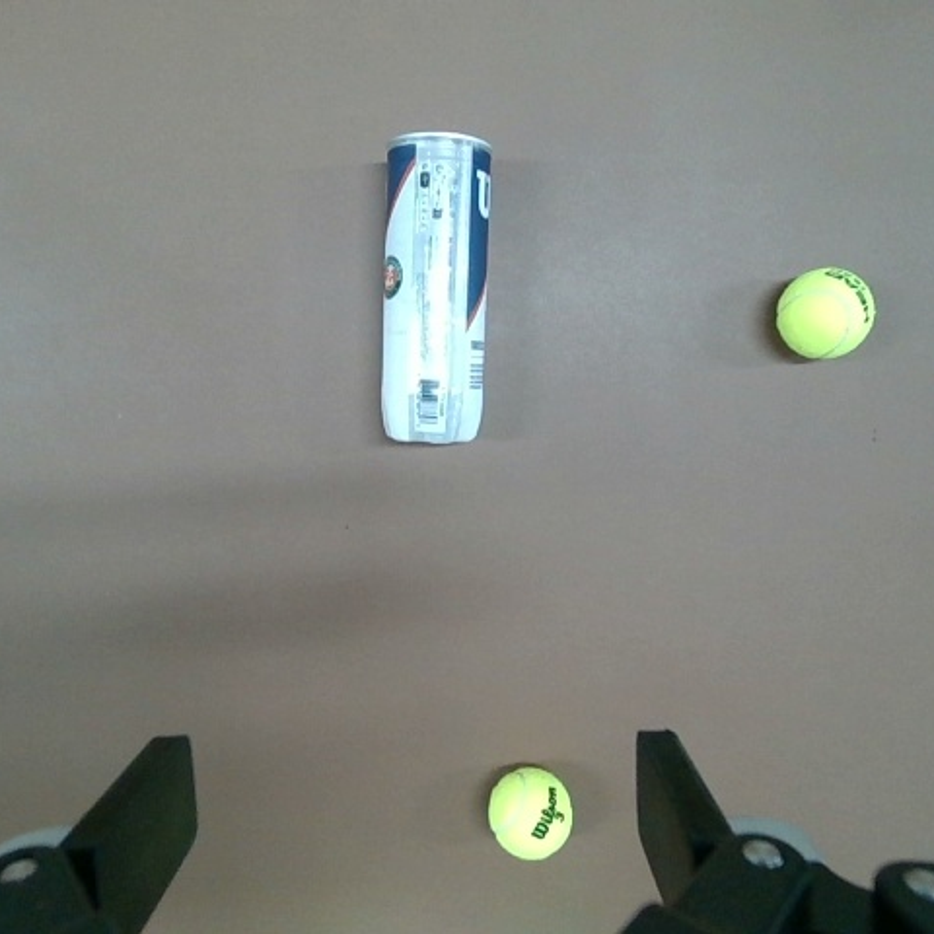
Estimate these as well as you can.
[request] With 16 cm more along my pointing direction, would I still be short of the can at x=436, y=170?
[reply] yes
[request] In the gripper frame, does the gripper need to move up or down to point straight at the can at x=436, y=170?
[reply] up
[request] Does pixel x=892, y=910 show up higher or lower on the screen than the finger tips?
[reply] lower
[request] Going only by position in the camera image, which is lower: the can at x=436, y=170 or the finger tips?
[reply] the finger tips
